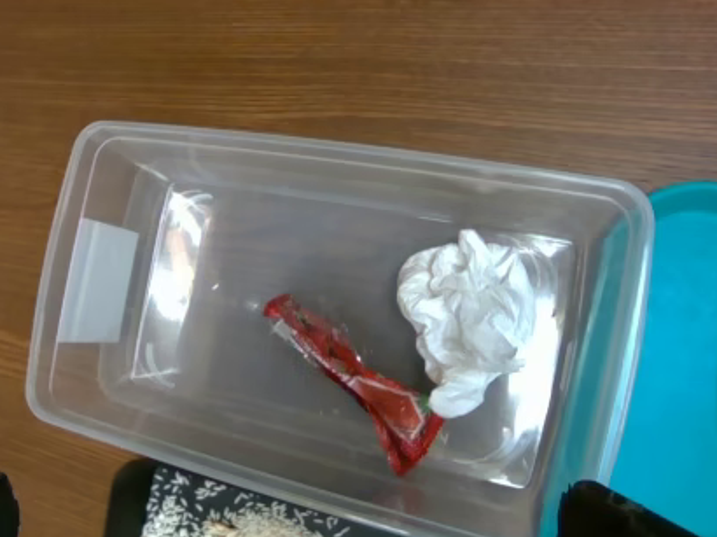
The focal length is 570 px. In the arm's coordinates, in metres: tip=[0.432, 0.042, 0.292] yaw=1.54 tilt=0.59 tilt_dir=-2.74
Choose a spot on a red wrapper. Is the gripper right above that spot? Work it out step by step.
Red wrapper: pixel (406, 424)
Spot straight below the gripper: (406, 388)
Gap right in the image ~ -0.001 m
Gap up in the image ~ -0.022 m
Image right, in the arm's axes = (cos(yaw), sin(yaw)) = (cos(1.54), sin(1.54)) = (0.031, 1.000)
Image up, in the arm's axes = (-sin(yaw), cos(yaw)) = (-1.000, 0.031)
Move = gap right * image right + gap up * image up = -0.001 * (0.031, 1.000) + (-0.022) * (-1.000, 0.031) = (0.022, -0.002) m
New position = tip + move = (0.432, 0.042) + (0.022, -0.002) = (0.454, 0.040) m
Distance to move = sqrt(0.022**2 + (-0.002)**2) = 0.022 m
Lined up (within 0.02 m)? 0.022 >= 0.02, so no
